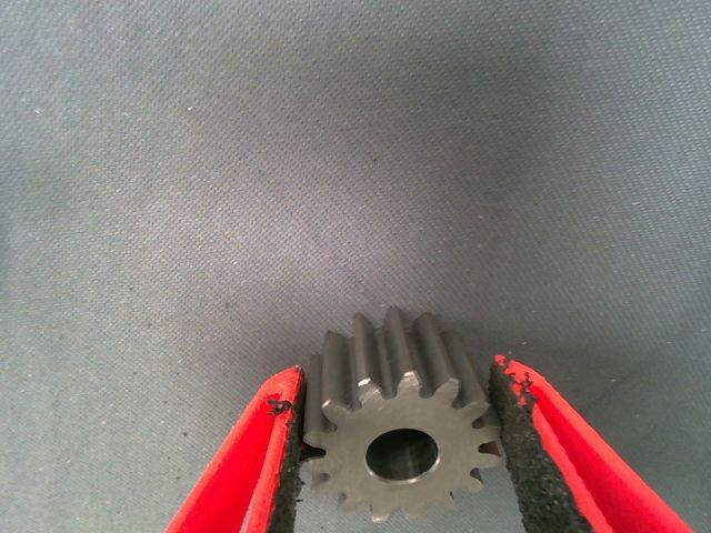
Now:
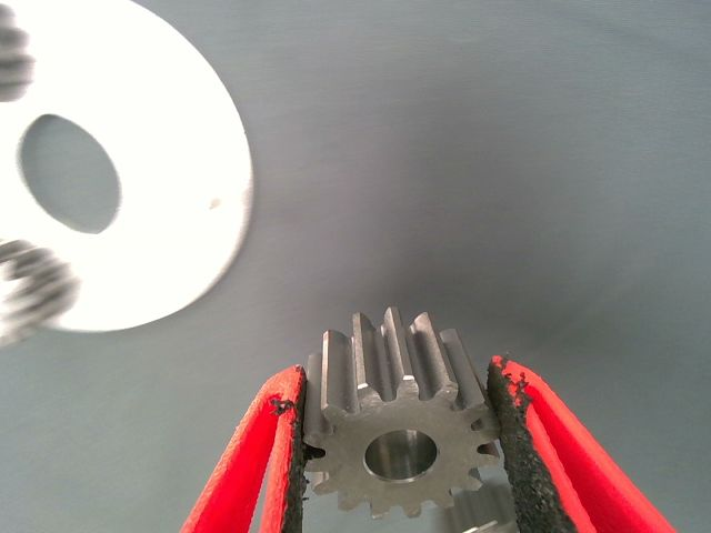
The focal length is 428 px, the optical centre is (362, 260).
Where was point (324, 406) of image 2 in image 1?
moved
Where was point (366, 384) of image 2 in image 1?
moved
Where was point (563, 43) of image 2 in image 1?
out of view
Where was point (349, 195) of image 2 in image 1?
[153, 181]
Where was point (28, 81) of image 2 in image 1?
out of view
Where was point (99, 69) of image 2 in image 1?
out of view
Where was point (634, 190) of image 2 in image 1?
out of view
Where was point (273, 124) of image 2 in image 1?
out of view
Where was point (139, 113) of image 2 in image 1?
out of view
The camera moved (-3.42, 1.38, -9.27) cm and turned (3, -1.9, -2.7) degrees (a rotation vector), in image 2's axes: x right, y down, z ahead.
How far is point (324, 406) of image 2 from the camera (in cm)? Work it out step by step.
In image 1: it moved, so can't triangulate
Estimated depth ≈ 7.9 cm
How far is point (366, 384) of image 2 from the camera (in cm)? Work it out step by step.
In image 1: it moved, so can't triangulate
Estimated depth ≈ 7.8 cm
